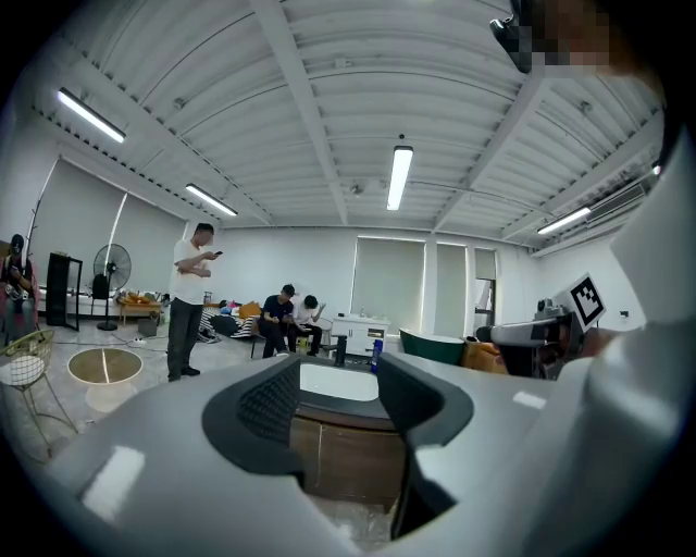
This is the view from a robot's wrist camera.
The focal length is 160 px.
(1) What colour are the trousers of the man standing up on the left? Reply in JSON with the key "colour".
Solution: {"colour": "black"}
(2) Distance between the point at 456,326 and the spot at 337,380 please
(in meters) Just the number.
Solution: 3.71
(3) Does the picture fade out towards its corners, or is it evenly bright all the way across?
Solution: It fades to black at the corners
(4) camera to the spot at 337,380 distance pls
(in meters) Just the number.
Solution: 0.76
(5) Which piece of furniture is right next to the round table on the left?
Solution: A wire-frame chair
